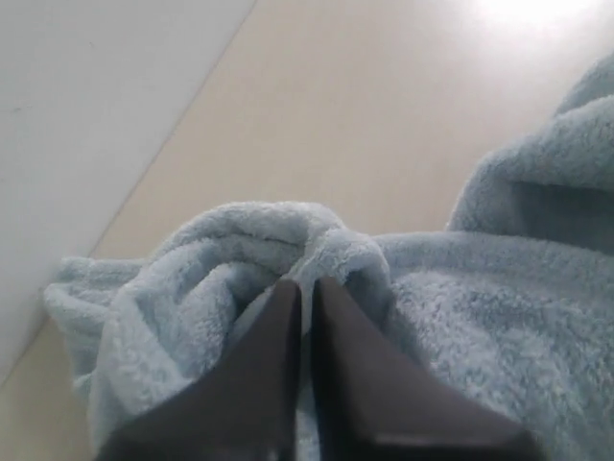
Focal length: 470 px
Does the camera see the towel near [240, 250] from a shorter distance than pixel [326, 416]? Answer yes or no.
No
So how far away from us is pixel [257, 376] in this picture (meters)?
0.072 meters
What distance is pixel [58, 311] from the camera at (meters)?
0.237 meters
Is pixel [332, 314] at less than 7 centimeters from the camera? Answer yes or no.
No
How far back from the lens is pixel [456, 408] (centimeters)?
6.1 centimeters
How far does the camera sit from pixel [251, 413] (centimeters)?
6.0 centimeters
